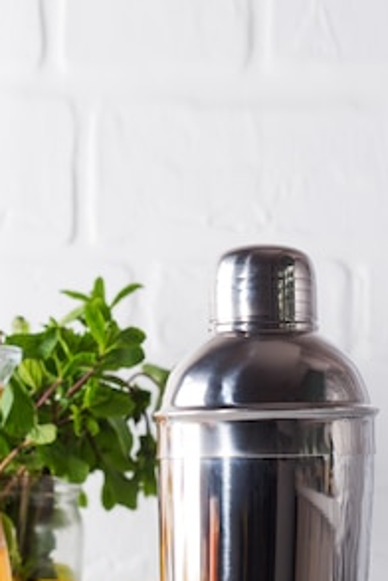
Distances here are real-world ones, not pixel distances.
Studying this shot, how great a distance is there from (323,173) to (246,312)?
0.56m

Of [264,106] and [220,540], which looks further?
[264,106]

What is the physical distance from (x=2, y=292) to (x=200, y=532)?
0.62m

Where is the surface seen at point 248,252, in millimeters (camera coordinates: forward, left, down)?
(781, -28, -20)

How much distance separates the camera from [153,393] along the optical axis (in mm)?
1299

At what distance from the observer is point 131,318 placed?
1.31 meters

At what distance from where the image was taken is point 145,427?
1.30 meters

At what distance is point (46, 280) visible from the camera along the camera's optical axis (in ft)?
4.36

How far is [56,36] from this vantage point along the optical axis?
1.35 metres

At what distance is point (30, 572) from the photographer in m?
1.15

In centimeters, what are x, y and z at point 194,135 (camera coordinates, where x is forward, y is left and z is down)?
(133, 0, -14)

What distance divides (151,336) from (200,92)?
0.73 feet

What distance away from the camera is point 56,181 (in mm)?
1341

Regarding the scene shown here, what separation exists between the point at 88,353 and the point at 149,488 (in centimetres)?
13

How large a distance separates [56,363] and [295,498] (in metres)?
0.45

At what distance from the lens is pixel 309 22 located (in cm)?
133

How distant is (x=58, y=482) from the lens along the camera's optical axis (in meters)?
1.16

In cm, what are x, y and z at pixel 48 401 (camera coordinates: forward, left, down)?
(116, 11, 9)

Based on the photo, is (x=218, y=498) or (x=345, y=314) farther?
(x=345, y=314)

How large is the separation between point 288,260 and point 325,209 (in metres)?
0.54
